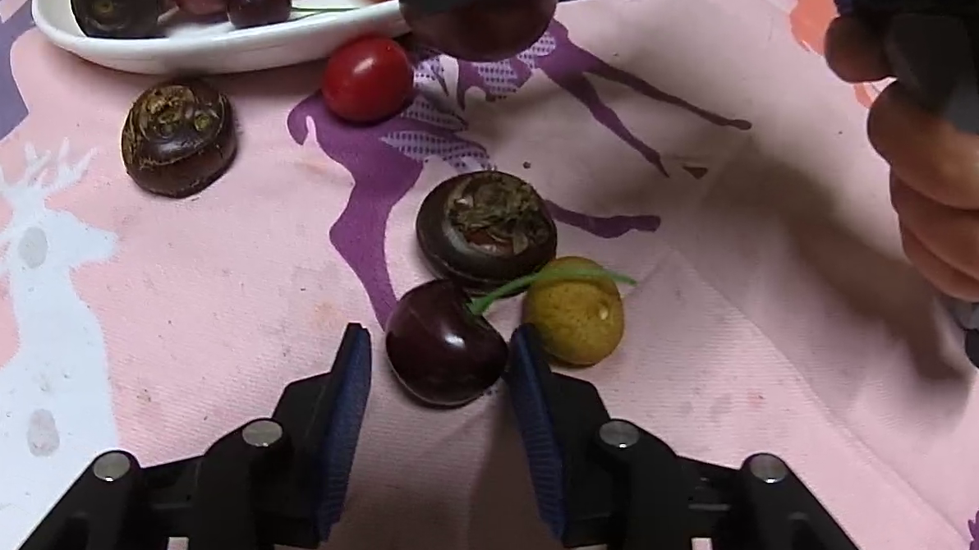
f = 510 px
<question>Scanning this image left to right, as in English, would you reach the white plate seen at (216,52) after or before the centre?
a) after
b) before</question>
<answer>b</answer>
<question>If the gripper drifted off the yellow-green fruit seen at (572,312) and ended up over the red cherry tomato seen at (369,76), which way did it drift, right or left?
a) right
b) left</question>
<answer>b</answer>
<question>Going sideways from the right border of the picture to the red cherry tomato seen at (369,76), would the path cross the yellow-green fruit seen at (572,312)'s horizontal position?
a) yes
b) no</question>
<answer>a</answer>
